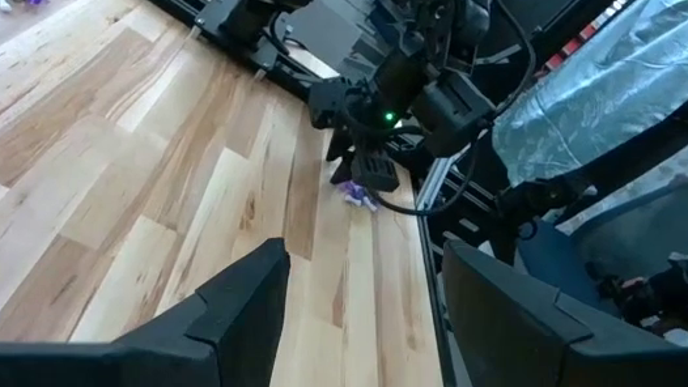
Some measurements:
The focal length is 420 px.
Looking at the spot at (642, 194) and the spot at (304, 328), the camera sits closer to the spot at (304, 328).
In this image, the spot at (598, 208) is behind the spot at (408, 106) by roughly 66.6 inches.
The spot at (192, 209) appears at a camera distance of 15.8 inches.
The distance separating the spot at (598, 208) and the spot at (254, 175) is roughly 86.0 inches.
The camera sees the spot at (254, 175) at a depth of 19.2 inches.
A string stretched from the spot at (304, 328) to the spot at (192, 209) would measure 6.1 inches.
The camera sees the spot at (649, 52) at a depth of 87.8 inches.
